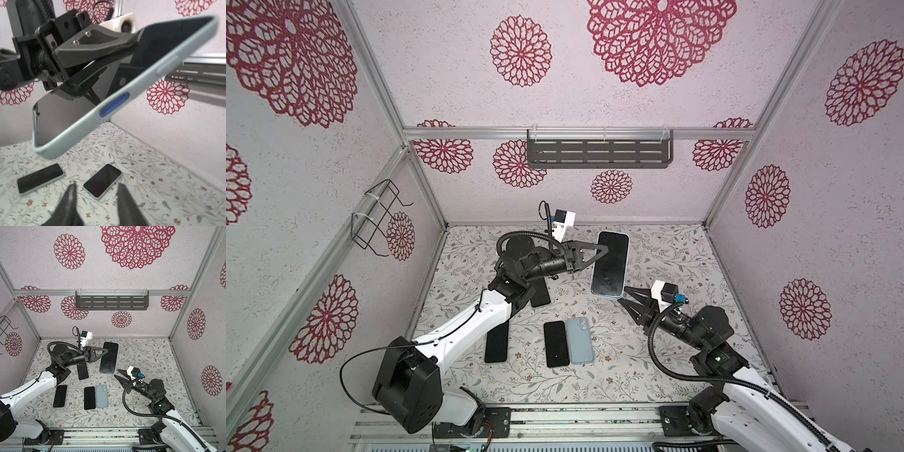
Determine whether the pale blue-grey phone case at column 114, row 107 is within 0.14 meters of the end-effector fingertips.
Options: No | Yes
Yes
